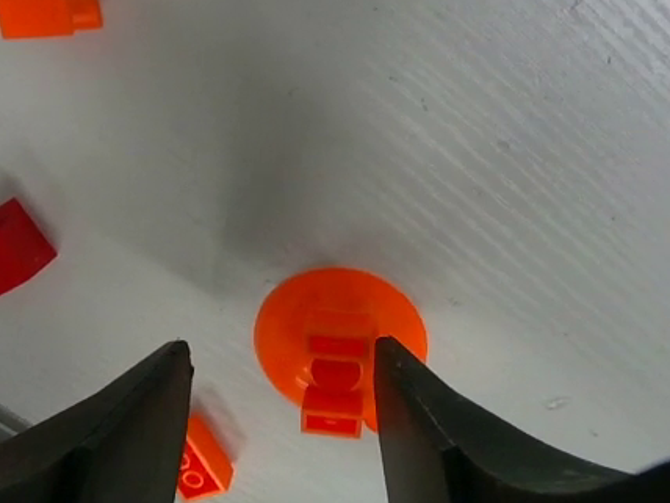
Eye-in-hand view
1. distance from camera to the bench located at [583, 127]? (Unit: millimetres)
140
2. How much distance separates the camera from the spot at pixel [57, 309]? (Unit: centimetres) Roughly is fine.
17
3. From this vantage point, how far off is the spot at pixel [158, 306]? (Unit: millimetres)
170
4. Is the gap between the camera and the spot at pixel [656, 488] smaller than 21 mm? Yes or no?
no
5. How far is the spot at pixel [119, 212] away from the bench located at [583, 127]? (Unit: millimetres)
114
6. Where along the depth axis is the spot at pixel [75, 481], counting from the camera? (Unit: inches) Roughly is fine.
3
